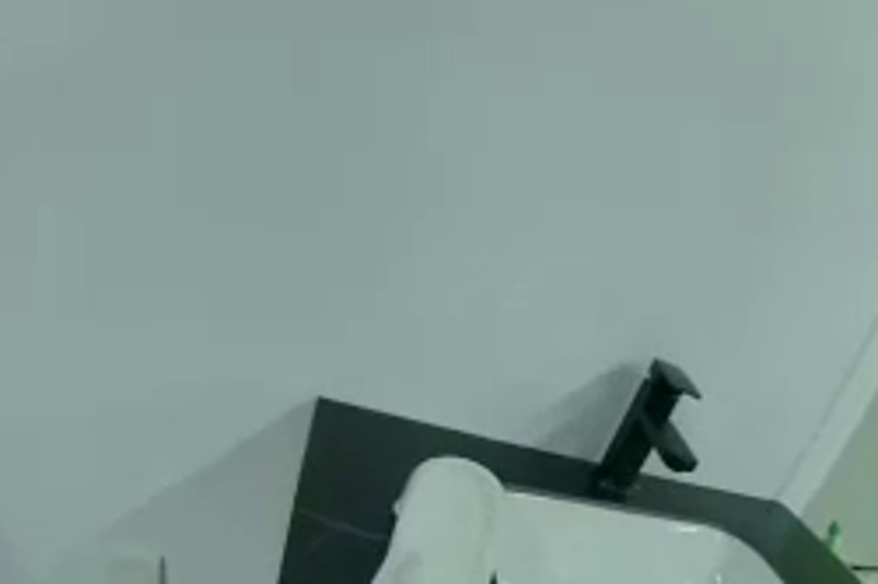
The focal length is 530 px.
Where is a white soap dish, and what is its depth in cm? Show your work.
Pixel: (435, 540)
Endpoints: (391, 530), (497, 556)
Span in pixels = sqrt((497 - 391)^2 + (556 - 530)^2) = 109 px
Actual span ≈ 8.4 cm
Distance = focal length * actual span / span in pixels = 530 * 8.4 / 109 = 40.8 cm
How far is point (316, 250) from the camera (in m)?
0.531
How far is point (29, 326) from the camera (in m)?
0.487
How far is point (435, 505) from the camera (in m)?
0.400
